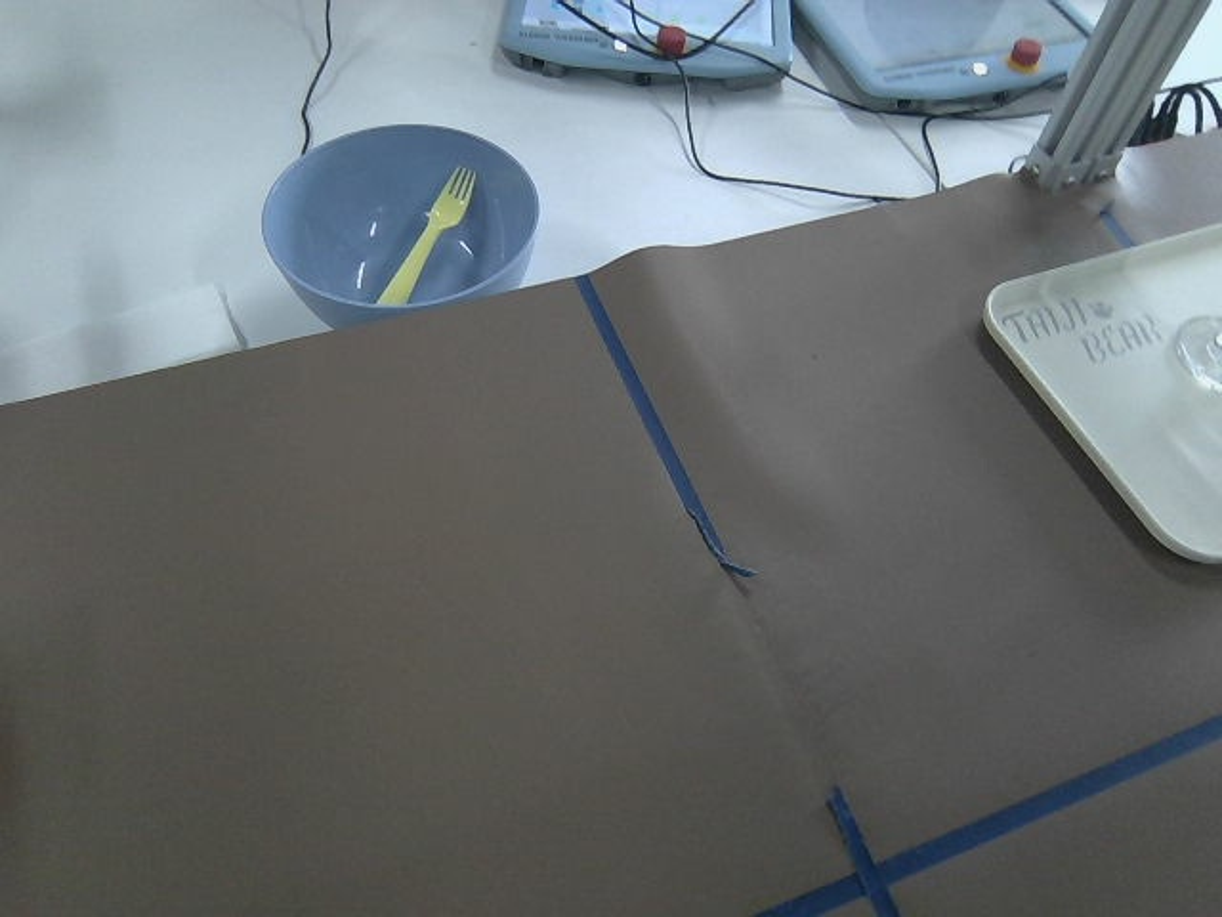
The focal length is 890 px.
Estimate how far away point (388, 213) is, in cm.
70.0
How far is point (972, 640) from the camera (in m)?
0.466
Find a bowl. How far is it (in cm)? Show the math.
Location: (346, 211)
Edges: (268, 247), (532, 189)
Size in pixels = sqrt((532 - 268)^2 + (247 - 189)^2) = 270 px
True size: about 19.2 cm
Depth = focal length * true size / size in pixels = 890 * 19.2 / 270 = 63.3 cm
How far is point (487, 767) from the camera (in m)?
0.416
